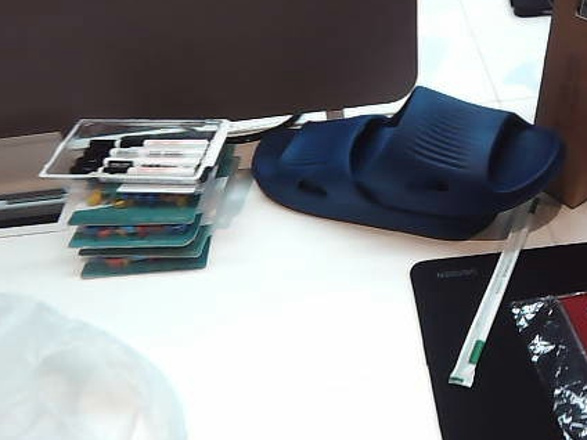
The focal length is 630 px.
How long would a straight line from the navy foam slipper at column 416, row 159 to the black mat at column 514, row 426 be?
25.0 centimeters
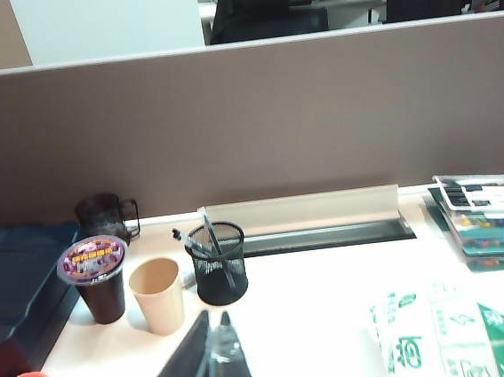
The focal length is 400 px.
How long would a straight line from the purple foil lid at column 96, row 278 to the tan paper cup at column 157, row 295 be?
8.9 centimeters
